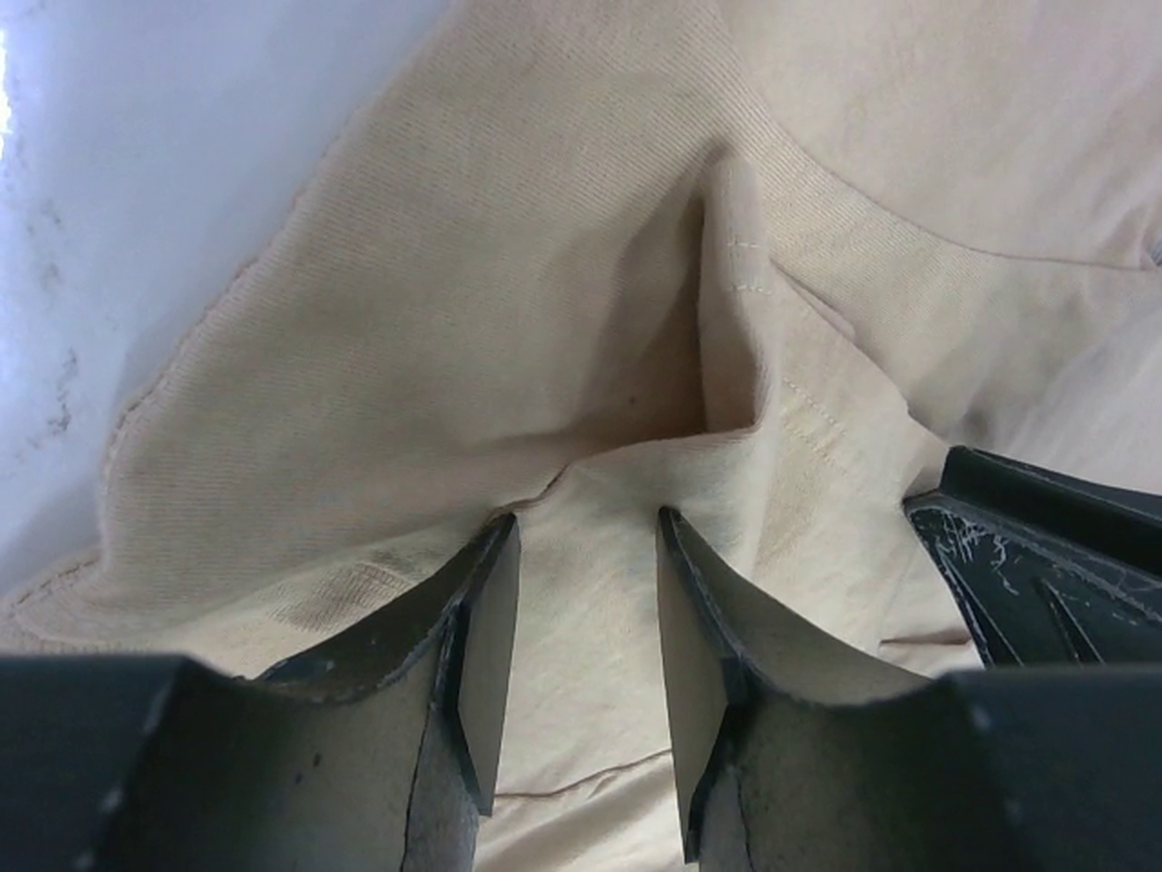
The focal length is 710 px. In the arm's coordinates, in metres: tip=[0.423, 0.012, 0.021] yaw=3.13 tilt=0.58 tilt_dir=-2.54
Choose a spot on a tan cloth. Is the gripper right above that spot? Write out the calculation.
Tan cloth: pixel (567, 289)
Where the gripper would land: (574, 516)
Gap right in the picture ≈ -0.001 m
Gap up in the picture ≈ 0.050 m
Picture right, in the arm's axes = (cos(yaw), sin(yaw)) = (cos(3.13), sin(3.13)) = (-1.000, 0.012)
Picture up, in the arm's axes = (-sin(yaw), cos(yaw)) = (-0.012, -1.000)
Move = gap right · picture right + gap up · picture up = -0.001 · (-1.000, 0.012) + 0.050 · (-0.012, -1.000) = (0.000, -0.050) m
New position = tip + move = (0.423, 0.012) + (0.000, -0.050) = (0.423, -0.038) m
Distance to move = √(0.000² + (-0.050)²) = 0.050 m
Lined up (within 0.02 m)? 0.050 ≥ 0.02, so no
